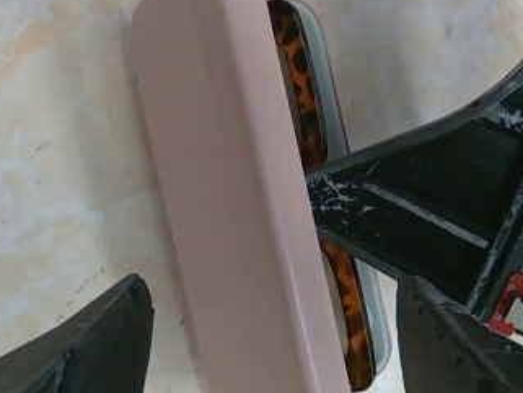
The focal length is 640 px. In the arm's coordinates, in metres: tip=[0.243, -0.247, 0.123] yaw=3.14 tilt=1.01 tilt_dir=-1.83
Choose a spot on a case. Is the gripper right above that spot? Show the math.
Case: at (238, 194)
Going straight down, the gripper lands at: (197, 287)
Offset right in the picture ≈ 0.003 m
Offset up in the picture ≈ 0.027 m
Picture right, in the arm's axes = (cos(yaw), sin(yaw)) = (cos(3.14), sin(3.14)) = (-1.000, 0.002)
Picture up, in the arm's axes = (-sin(yaw), cos(yaw)) = (-0.002, -1.000)
Move = offset right × picture right + offset up × picture up = 0.003 × (-1.000, 0.002) + 0.027 × (-0.002, -1.000) = (-0.003, -0.027) m
Target = tip + move = (0.243, -0.247) + (-0.003, -0.027) = (0.240, -0.274) m
Distance to move = √((-0.003)² + (-0.027)²) = 0.027 m
Lined up (within 0.02 m)? 0.027 ≥ 0.02, so no
